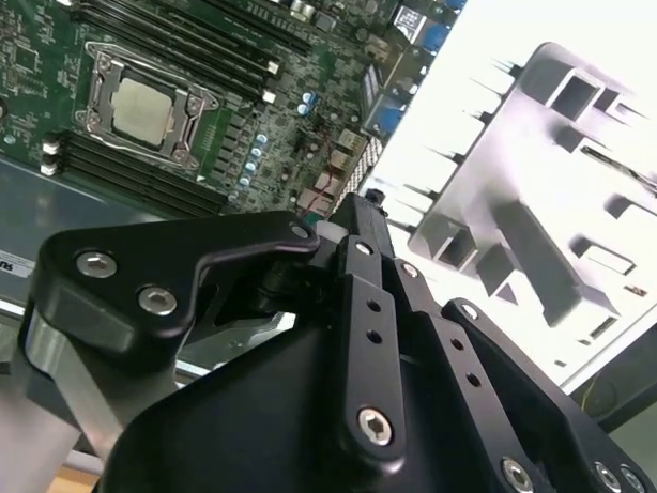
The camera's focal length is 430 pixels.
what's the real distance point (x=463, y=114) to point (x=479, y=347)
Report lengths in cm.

about 27.7 cm

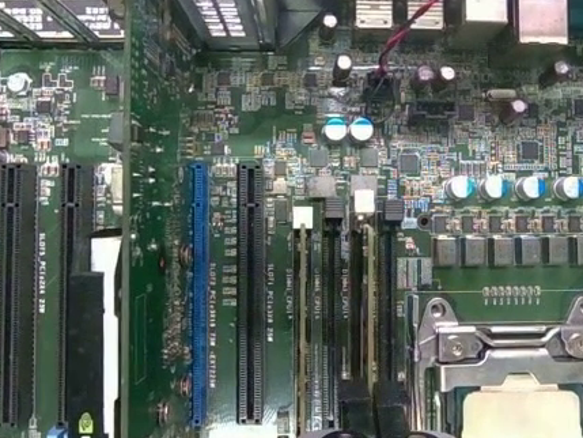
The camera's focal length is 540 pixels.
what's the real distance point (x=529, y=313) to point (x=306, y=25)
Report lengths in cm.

about 13.5 cm

